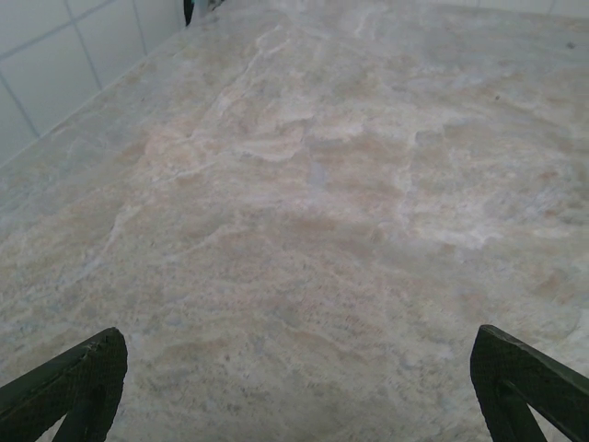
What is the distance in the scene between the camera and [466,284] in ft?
0.518

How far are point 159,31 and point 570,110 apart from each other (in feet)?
1.339

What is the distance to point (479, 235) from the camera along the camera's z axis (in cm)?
17.7

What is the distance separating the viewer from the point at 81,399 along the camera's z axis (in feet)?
0.252

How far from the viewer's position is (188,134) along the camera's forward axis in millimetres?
232

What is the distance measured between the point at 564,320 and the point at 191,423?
15.0 cm

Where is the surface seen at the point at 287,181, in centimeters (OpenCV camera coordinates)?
(-0.3, -2.3, 20.2)

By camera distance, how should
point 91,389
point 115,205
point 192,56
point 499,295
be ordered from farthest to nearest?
1. point 192,56
2. point 115,205
3. point 499,295
4. point 91,389

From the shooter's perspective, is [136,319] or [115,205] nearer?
[136,319]

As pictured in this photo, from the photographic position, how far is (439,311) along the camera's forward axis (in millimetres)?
149

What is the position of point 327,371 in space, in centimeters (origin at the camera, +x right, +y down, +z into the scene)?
(1.2, 5.4, 13.2)

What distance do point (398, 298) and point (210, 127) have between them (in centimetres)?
16.2

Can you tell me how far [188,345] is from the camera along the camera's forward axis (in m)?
0.138

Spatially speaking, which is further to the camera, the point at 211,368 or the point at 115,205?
the point at 115,205

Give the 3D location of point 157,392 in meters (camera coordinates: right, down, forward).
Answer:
(-0.048, 0.060, 0.126)

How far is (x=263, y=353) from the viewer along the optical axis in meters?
0.136

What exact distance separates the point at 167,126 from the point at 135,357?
6.17 inches

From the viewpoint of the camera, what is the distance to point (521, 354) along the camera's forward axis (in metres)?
0.077

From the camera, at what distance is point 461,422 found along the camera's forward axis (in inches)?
4.74

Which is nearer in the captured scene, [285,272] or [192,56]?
[285,272]

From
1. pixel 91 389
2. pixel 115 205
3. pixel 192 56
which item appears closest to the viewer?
pixel 91 389

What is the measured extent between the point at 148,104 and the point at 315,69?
135 mm

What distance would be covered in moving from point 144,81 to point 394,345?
0.865ft
